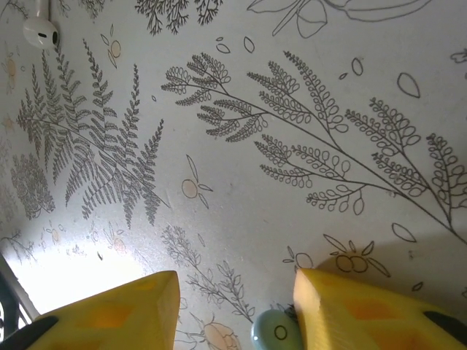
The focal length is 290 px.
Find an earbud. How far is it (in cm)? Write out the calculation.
Pixel: (41, 32)
Opposite edges: (23, 29), (50, 22)
Apparent size = √((50 - 23)² + (29 - 22)²) = 28 px
True size ≈ 1.4 cm
Depth = focal length · true size / apparent size = 290 · 1.4 / 28 = 14.5 cm
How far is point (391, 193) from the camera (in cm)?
7.3
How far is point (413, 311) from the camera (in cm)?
6.3
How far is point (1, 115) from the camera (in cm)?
22.4
